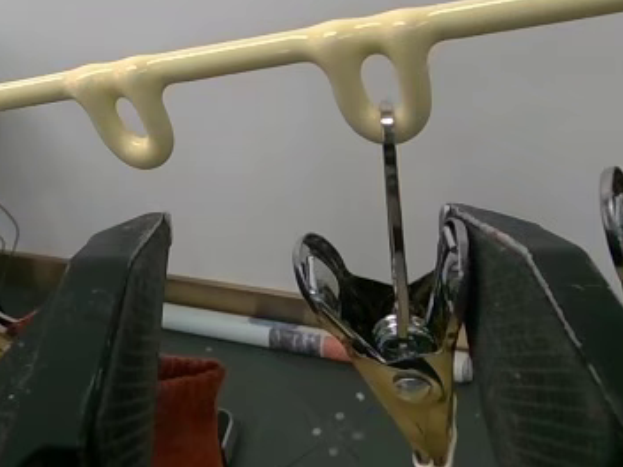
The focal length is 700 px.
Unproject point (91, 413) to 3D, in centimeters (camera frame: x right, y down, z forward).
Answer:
(-2.0, 1.6, 6.3)

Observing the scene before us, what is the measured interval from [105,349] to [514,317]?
4.8cm

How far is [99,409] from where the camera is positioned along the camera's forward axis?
6.4 centimetres

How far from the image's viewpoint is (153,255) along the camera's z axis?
3.53 inches

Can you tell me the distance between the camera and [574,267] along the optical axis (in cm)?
8.0

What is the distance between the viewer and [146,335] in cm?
8.3

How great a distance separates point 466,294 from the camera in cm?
10.4

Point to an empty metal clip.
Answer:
[399, 359]

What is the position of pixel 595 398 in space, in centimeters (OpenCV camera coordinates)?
(2.6, 1.5, 6.7)

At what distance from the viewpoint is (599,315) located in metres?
0.073

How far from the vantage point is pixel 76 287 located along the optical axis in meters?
0.075

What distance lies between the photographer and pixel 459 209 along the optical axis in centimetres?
10.5
